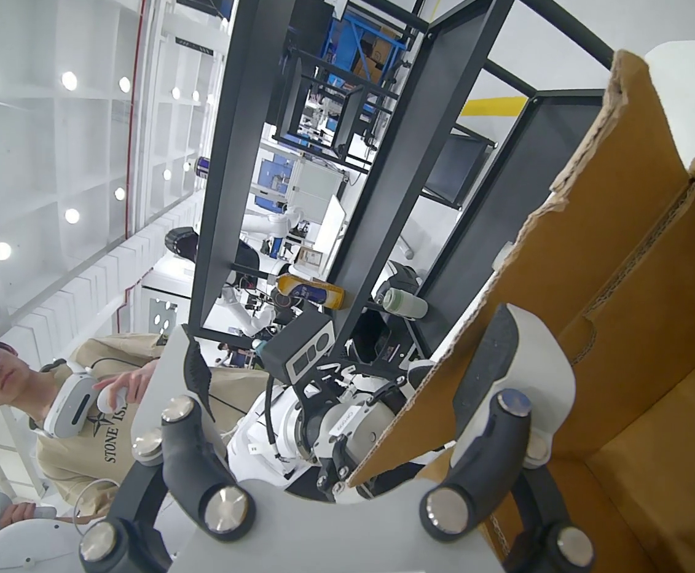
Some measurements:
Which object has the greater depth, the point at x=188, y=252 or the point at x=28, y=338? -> The point at x=28, y=338.
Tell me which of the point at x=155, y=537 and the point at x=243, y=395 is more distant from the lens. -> The point at x=243, y=395.
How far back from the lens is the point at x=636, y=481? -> 0.23 meters.
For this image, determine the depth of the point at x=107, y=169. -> 4.42 meters.
